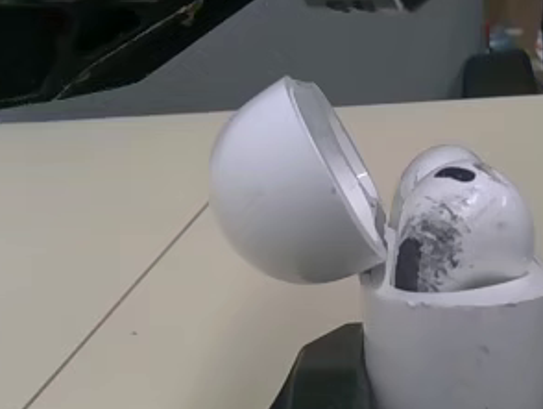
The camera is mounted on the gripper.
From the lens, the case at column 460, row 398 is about 0.07 metres away.
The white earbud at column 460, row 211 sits 0.07 metres from the camera.
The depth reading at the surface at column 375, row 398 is 0.07 metres.
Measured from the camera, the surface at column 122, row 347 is 0.33 metres away.
